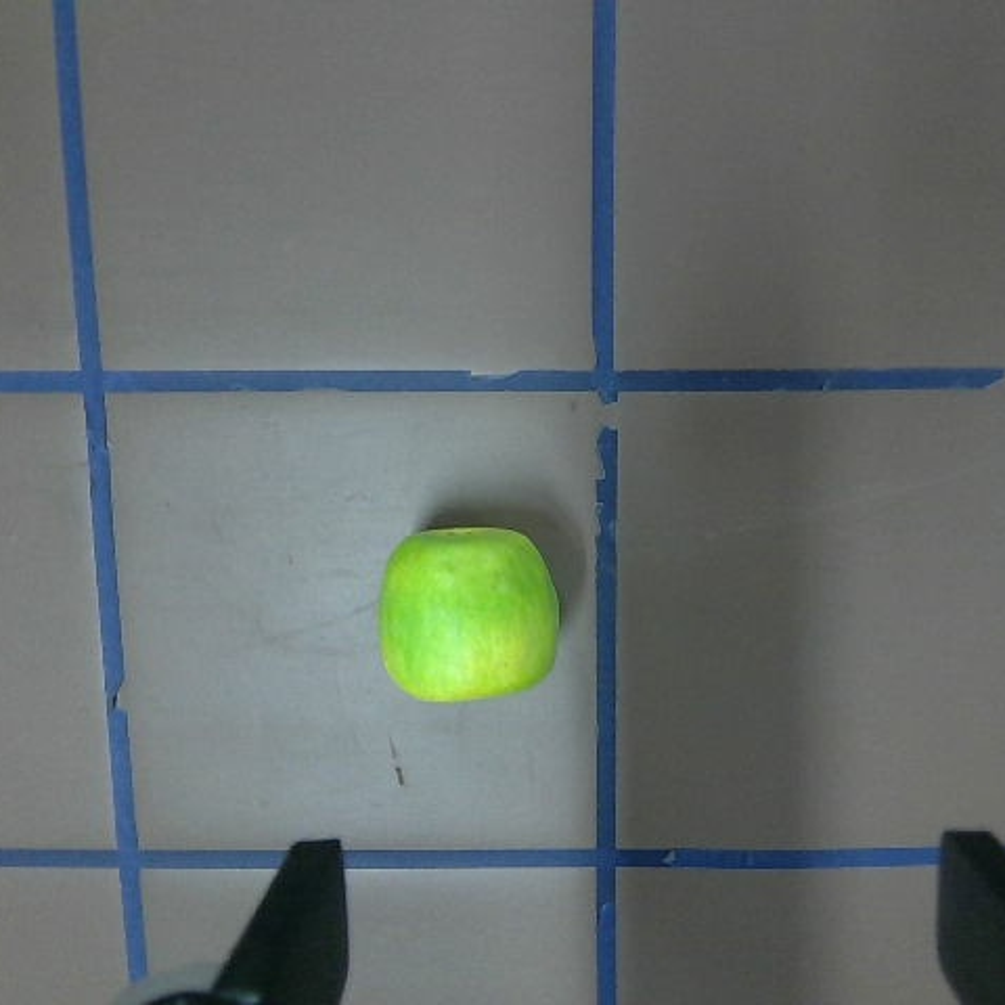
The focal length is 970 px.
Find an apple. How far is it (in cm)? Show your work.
Position in the image: (467, 608)
Endpoints: (380, 614), (557, 614)
Span in the image = 557 − 380 = 177 px
True span ≈ 7.6 cm
Depth = focal length × true span ÷ span in the image = 970 × 7.6 ÷ 177 = 41.6 cm
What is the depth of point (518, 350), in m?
0.449
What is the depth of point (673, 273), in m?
0.443
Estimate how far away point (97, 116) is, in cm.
43.2
